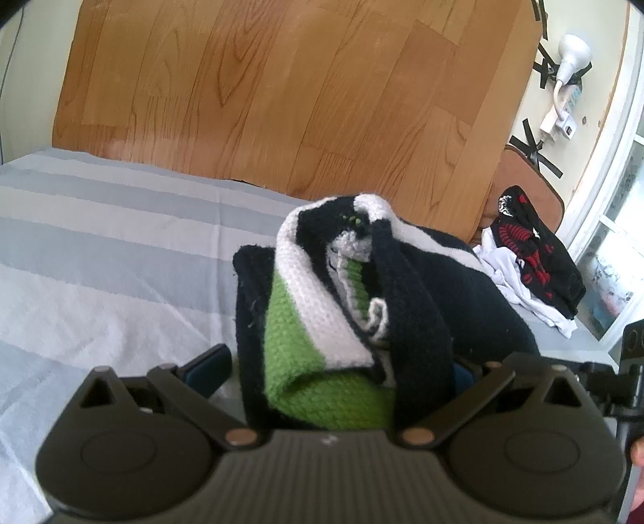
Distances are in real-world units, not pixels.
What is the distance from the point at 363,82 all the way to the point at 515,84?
1.003 feet

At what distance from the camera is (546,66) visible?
37.5 cm

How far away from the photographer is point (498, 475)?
0.139 feet

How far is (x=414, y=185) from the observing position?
1.572 feet

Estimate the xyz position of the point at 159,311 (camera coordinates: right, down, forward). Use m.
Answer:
(-0.102, 0.021, 0.157)

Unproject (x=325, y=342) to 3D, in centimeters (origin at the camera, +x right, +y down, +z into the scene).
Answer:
(-0.2, 2.3, 10.0)

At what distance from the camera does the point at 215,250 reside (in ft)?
0.76

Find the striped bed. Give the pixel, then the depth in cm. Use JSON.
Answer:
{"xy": [100, 262], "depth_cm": 16.5}

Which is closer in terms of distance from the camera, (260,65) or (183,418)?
(183,418)

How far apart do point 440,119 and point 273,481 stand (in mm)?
509

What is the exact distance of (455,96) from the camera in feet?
1.31

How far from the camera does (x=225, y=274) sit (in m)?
0.21

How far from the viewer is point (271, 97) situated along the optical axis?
0.35m

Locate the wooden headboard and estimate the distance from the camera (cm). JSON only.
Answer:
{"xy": [302, 93], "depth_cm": 36.0}

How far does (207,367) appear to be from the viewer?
0.365 feet

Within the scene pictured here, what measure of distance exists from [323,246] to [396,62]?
387 millimetres

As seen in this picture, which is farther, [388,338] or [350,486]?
[388,338]

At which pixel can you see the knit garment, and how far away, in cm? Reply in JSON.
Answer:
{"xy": [322, 322], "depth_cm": 10.6}

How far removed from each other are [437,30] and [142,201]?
46.8cm

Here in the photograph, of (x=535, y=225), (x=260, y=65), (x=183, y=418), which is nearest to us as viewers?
(x=183, y=418)
